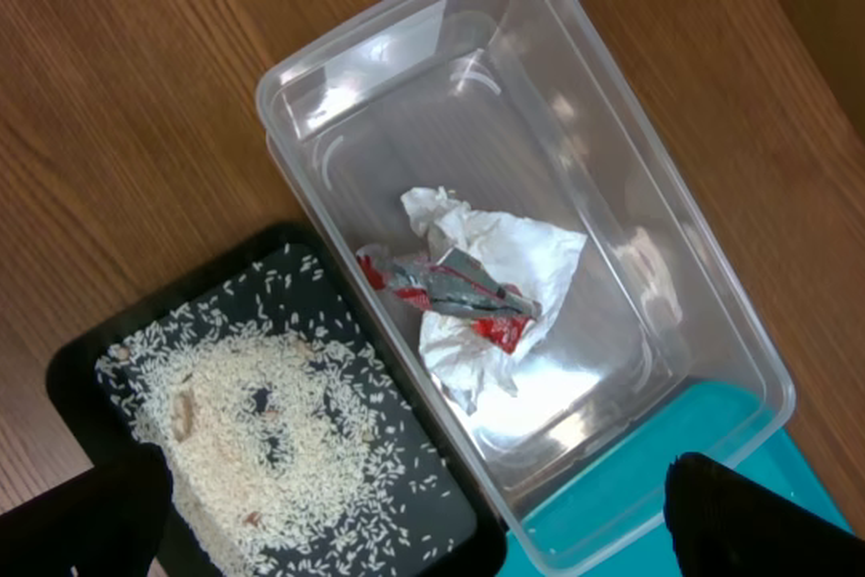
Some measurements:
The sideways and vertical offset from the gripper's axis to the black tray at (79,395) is 22.4 centimetres to the left and 13.8 centimetres down.
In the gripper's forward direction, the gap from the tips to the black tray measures 20.2 centimetres.
